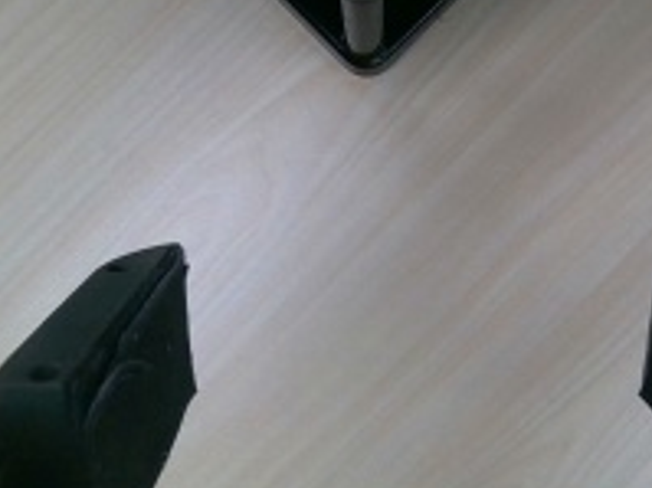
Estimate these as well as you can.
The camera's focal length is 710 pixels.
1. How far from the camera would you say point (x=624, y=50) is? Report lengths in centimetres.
30.3 cm
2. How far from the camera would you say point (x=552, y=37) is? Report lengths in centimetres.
30.4 cm
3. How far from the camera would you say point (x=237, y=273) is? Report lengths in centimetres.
31.1 cm
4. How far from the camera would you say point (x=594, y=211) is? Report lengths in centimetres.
30.3 cm
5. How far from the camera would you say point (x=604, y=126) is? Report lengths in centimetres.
30.3 cm
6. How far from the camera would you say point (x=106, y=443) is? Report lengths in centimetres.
7.3 cm
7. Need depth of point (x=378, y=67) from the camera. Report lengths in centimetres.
30.0 cm
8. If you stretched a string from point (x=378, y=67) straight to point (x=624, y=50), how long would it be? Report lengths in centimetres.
10.7 cm
